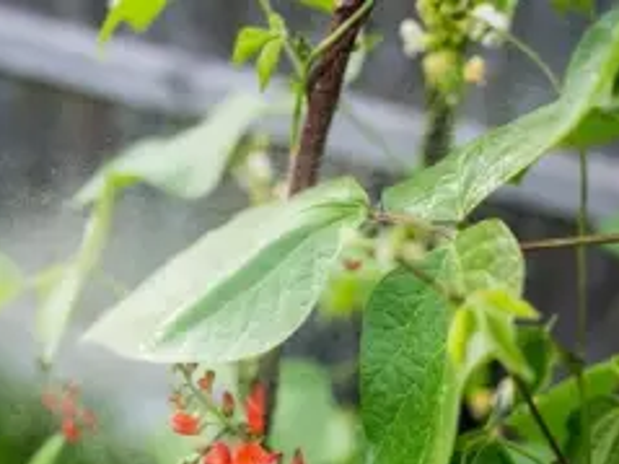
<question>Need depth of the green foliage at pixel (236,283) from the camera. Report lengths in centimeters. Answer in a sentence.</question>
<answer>Looking through the camera, the green foliage at pixel (236,283) is about 81.9 centimeters away.</answer>
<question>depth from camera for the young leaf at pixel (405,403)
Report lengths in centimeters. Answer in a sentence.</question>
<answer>In camera coordinates, the young leaf at pixel (405,403) has a depth of 81.2 centimeters.</answer>
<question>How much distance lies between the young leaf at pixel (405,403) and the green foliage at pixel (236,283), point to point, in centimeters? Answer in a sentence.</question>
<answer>The actual distance between the young leaf at pixel (405,403) and the green foliage at pixel (236,283) is close to 6.3 centimeters.</answer>
